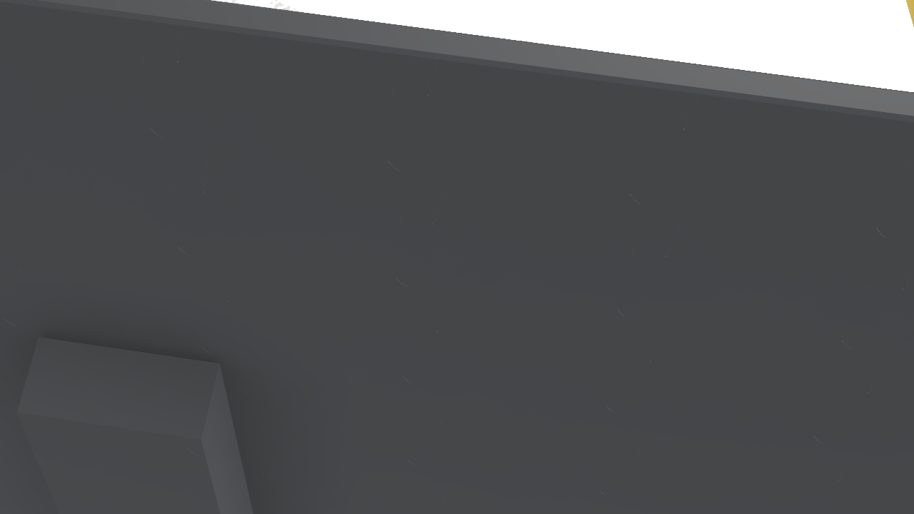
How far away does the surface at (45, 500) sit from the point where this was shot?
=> The camera sees the surface at (45, 500) at a depth of 80.1 cm.
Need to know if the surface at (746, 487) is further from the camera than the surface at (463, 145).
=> yes
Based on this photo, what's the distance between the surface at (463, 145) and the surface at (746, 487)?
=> The estimated distance from the surface at (746, 487) to the surface at (463, 145) is 19.4 cm.
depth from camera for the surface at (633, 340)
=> The surface at (633, 340) is at a depth of 62.4 cm.
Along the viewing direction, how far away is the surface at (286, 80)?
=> The surface at (286, 80) lies at roughly 53.9 cm from the camera.
